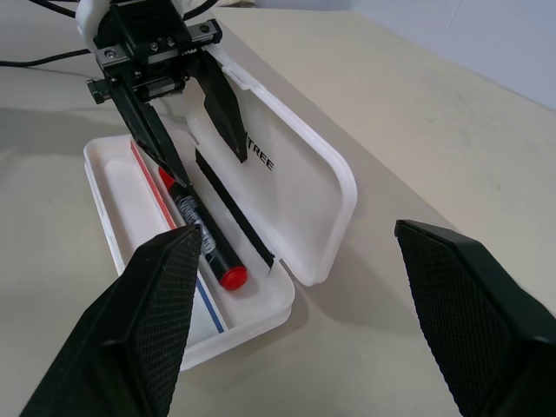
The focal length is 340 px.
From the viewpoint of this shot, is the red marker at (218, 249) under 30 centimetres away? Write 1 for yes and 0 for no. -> 1
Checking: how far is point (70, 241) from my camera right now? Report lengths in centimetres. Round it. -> 21
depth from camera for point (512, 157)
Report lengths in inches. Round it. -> 15
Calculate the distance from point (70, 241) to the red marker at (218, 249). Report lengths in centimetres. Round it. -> 9
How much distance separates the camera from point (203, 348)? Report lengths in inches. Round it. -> 6
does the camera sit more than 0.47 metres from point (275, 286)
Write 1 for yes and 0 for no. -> 0
